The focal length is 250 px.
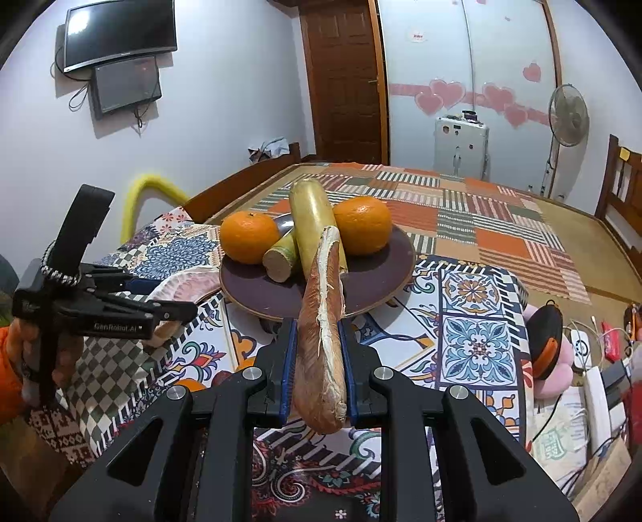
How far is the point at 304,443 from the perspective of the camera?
0.12 meters

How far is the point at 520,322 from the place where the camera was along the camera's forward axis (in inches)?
6.39

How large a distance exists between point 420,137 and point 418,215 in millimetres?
1380

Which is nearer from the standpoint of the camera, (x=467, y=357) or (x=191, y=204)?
(x=467, y=357)

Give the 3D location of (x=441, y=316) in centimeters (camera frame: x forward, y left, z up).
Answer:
(19.0, -10.9, -4.3)

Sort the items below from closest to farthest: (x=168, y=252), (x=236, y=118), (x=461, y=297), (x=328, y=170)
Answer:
(x=461, y=297) < (x=168, y=252) < (x=328, y=170) < (x=236, y=118)

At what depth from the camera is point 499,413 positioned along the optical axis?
10.9 cm

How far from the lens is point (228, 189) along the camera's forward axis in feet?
3.06

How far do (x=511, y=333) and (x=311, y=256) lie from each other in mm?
187

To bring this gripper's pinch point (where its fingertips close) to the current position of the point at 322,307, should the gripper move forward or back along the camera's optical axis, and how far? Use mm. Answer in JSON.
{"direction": "back", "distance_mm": 22}

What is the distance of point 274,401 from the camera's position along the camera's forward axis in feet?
0.23

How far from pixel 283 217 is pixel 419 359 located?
23.5 cm

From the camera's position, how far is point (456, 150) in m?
1.30

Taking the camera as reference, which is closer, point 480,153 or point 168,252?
point 168,252

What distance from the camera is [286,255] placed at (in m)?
0.22

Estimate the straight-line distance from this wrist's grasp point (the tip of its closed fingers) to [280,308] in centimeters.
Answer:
7.4

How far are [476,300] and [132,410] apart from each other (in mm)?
314

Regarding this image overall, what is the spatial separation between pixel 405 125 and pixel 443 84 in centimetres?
49.8

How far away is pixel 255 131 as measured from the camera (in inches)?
73.32

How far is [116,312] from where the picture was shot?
130mm

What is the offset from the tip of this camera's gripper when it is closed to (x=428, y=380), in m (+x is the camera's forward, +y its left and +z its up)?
(0.017, -0.079, -0.042)

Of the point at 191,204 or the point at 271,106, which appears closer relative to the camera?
the point at 191,204

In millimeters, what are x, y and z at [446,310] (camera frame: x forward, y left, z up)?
(195, -117, -38)

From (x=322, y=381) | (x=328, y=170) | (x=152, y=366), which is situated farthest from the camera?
(x=328, y=170)

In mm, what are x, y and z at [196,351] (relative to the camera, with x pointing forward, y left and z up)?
(185, 99, -72)

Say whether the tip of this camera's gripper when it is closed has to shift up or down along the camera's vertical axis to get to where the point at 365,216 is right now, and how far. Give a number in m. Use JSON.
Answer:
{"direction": "up", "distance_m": 0.083}

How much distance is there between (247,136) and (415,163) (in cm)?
140.2
